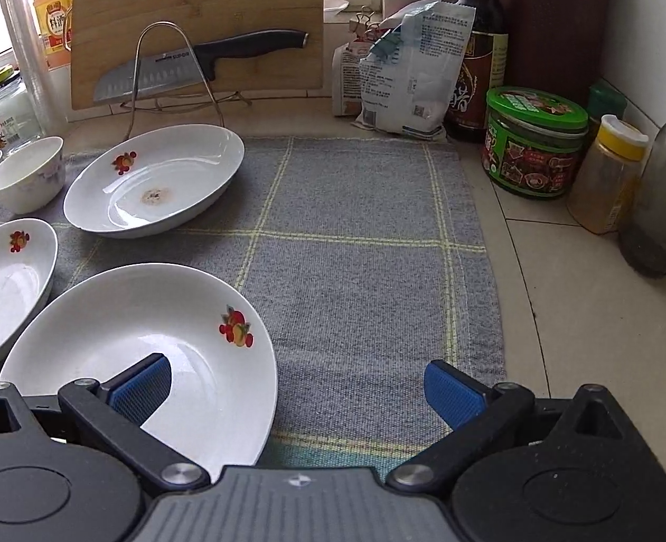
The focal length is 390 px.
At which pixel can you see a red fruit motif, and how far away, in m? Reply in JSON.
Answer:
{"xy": [236, 329], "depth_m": 0.217}

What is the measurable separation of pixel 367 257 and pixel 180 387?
0.16 meters

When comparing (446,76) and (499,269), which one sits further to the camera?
(446,76)

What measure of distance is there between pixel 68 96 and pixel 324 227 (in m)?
0.54

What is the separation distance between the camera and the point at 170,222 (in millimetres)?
281

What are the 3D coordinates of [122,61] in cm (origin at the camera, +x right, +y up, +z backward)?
(-26.0, 26.6, -39.2)

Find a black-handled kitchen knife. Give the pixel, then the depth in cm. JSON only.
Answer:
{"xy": [200, 60], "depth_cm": 37.6}

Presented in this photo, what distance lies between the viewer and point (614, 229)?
0.29 metres

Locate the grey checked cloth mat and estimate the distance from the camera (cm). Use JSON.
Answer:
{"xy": [365, 250], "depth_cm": 29.0}

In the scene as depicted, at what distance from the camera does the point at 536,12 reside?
0.958 ft

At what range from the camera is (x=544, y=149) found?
29.3cm

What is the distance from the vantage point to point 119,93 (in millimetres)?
409

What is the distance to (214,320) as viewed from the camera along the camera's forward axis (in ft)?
0.75

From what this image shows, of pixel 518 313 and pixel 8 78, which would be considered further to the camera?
pixel 8 78

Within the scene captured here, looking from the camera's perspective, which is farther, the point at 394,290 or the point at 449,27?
the point at 449,27

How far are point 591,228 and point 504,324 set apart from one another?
0.499ft

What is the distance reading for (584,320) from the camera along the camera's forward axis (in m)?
0.24

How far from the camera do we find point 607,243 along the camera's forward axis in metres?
0.29

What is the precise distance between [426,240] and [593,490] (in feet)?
0.84

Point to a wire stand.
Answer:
(137, 55)

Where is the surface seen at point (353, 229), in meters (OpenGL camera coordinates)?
(0.016, 0.032, -0.306)
